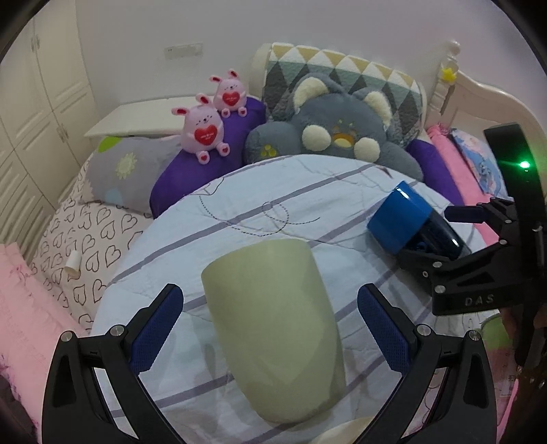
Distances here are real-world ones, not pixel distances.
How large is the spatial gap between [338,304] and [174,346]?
144 millimetres

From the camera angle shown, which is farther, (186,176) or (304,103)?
(304,103)

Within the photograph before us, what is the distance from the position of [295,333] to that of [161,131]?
3.200 ft

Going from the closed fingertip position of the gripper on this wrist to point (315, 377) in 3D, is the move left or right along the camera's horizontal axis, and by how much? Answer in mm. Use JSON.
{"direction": "right", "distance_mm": 25}

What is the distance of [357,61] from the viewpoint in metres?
0.620

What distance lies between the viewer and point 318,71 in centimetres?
63.3

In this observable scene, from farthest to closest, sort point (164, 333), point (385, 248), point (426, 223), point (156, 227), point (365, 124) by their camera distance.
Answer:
point (365, 124) → point (156, 227) → point (385, 248) → point (426, 223) → point (164, 333)

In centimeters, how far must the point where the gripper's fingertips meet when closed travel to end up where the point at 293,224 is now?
9.2

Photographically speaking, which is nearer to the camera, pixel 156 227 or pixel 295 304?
pixel 295 304

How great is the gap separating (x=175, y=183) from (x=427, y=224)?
0.466 meters

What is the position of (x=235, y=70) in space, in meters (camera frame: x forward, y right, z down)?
(0.847, -0.169, -0.777)

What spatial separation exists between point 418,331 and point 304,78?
0.817 m

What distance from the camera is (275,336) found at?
96 mm

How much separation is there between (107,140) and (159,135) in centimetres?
33.3

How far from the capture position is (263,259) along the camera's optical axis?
111 mm

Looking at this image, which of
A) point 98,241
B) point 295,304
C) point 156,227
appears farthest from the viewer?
point 98,241

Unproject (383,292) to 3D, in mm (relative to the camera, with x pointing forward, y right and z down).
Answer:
(173, 109, 65)

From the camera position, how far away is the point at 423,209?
15.4cm

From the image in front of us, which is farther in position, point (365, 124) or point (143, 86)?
point (143, 86)

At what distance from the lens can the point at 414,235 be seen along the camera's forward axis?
0.155 meters

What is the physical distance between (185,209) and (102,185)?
846 mm

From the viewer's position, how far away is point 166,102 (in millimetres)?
981

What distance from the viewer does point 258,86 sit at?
72.5 cm

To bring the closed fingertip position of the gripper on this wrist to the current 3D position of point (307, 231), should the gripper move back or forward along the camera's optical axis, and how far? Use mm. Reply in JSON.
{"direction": "forward", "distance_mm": 78}

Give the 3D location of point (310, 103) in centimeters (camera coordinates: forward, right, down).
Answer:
(63.1, 14.4, -41.4)

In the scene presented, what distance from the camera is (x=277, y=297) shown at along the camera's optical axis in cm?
10.4

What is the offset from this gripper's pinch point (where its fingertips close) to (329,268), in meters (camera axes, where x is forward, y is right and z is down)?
(0.056, 0.056, 0.007)
